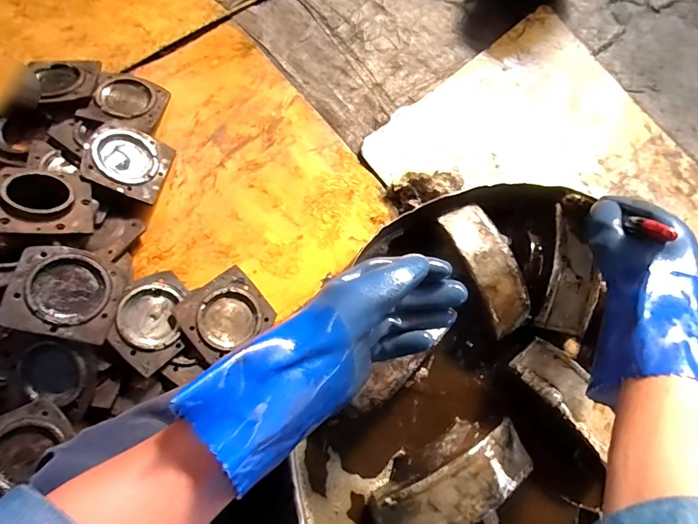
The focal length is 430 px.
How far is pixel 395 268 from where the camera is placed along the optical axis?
325mm

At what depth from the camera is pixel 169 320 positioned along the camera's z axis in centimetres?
83.4

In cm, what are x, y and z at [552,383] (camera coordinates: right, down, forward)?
(23.4, 14.0, 49.0)

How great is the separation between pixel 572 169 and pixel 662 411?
0.890 meters

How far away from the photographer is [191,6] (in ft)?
3.799

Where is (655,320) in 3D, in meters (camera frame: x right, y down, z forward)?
(0.252, 0.048, 0.351)

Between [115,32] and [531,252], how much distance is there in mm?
1247

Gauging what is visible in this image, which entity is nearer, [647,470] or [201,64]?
[647,470]

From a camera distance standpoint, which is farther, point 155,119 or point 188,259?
point 155,119

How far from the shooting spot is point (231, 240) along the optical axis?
0.943 m

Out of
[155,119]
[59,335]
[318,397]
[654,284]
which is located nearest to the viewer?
[318,397]

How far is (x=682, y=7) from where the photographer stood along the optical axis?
1254 millimetres

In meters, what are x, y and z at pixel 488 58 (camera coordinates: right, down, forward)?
(0.363, -0.529, 1.109)

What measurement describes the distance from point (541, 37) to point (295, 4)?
2.171 feet

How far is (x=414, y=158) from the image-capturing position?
3.309 feet

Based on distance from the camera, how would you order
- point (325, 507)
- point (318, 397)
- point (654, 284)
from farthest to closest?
point (325, 507) > point (654, 284) > point (318, 397)

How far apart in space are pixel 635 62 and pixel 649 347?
46.71 inches

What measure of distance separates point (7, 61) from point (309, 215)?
1.257 metres

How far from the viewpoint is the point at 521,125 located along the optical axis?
1.081m

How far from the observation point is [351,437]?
498 millimetres

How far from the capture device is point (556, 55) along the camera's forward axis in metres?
1.127

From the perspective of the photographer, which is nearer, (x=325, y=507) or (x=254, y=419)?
(x=254, y=419)

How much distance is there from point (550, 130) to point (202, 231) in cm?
88.7
